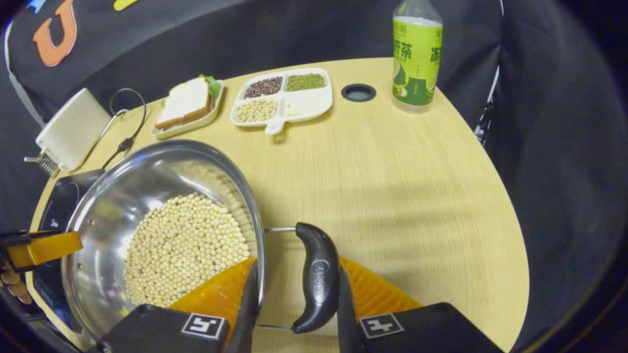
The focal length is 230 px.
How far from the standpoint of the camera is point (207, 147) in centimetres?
18.0

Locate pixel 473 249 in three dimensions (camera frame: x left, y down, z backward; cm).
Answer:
(-15.8, 8.0, -17.0)

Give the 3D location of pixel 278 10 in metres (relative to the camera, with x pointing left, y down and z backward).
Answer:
(0.073, -0.449, -0.397)

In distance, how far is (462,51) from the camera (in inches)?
17.38

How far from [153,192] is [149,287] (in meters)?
0.127

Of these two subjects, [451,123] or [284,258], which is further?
[451,123]

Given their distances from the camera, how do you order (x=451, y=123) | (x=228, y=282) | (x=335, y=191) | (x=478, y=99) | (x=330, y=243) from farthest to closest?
(x=478, y=99) → (x=451, y=123) → (x=335, y=191) → (x=330, y=243) → (x=228, y=282)

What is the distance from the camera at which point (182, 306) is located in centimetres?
7.3

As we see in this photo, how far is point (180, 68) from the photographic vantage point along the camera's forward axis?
48.7 centimetres

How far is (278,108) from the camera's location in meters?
0.310

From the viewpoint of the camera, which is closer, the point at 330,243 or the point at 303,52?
the point at 330,243

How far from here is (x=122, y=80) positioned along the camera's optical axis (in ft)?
1.480

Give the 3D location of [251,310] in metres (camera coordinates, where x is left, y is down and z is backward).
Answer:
(0.026, 0.069, -0.083)

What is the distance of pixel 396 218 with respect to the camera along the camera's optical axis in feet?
0.676

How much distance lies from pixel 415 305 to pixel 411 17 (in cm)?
28.7

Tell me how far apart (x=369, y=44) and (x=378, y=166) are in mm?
460

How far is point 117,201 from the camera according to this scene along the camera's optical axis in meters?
0.198

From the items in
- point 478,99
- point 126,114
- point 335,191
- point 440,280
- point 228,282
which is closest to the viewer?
point 228,282

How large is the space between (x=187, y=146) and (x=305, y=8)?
0.481 meters

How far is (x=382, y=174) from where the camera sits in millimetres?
239

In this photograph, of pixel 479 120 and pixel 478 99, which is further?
pixel 479 120

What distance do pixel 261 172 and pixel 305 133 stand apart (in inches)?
3.28

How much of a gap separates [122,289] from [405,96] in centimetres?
45.1
